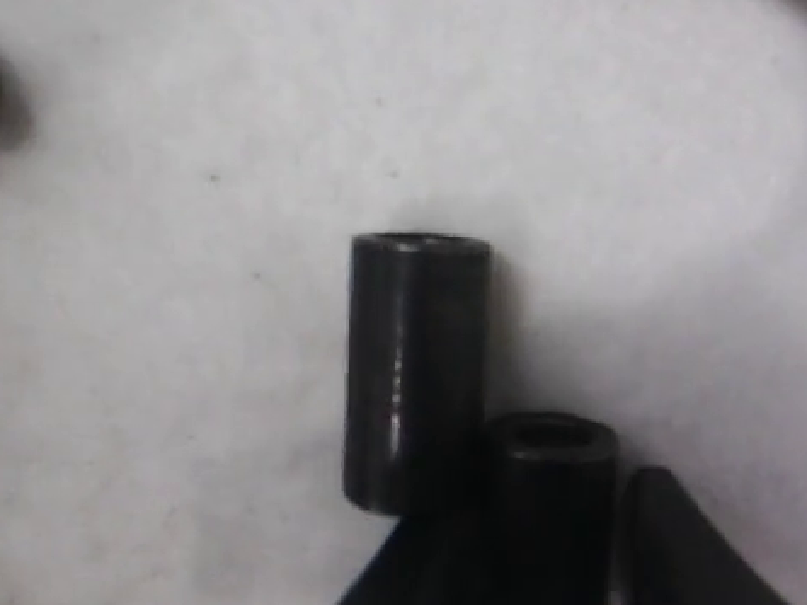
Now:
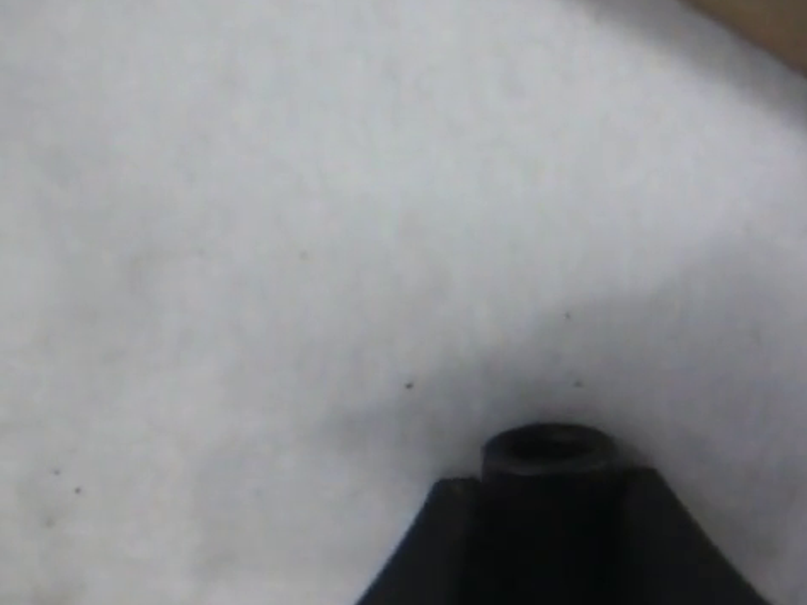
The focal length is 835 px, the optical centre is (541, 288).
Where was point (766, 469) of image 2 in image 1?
[592, 263]
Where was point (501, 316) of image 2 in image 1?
[301, 97]
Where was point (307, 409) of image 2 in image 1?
[99, 202]
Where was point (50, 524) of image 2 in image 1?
out of view
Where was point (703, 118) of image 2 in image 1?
out of view
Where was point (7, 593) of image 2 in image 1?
out of view
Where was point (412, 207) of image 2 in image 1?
out of view
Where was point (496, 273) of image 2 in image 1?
[293, 49]
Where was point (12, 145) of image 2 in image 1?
out of view
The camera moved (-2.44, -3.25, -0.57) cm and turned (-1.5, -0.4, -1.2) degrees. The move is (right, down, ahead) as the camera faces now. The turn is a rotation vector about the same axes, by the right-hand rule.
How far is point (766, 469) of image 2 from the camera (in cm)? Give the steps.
Same point in image 1: (592, 263)
Lens distortion: small
Without the rotation = (592, 263) rotated by (1.5, 0.4, 1.2) degrees = (599, 242)
Disparity in y = 242 - 469 = -227 px
Pixels from centre = 242 - 288 = -46 px
Depth = (focal length × move down - pixels from centre × move ahead) / disparity = (835 × (-3.25) - (-46) × (-0.57)) / (-227) = (-2713.75 - 26.22) / (-227) = -2739.97 / (-227) = 12.1 cm
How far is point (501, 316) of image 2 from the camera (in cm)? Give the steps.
Same point in image 1: (301, 97)
Lens distortion: small
Without the rotation = (301, 97) rotated by (1.5, 0.4, 1.2) degrees = (310, 69)
Disparity in y = 69 - 316 = -247 px
Pixels from centre = 69 - 288 = -219 px
Depth = (focal length × move down - pixels from centre × move ahead) / disparity = (835 × (-3.25) - (-219) × (-0.57)) / (-247) = (-2713.75 - 124.83) / (-247) = -2838.58 / (-247) = 11.5 cm
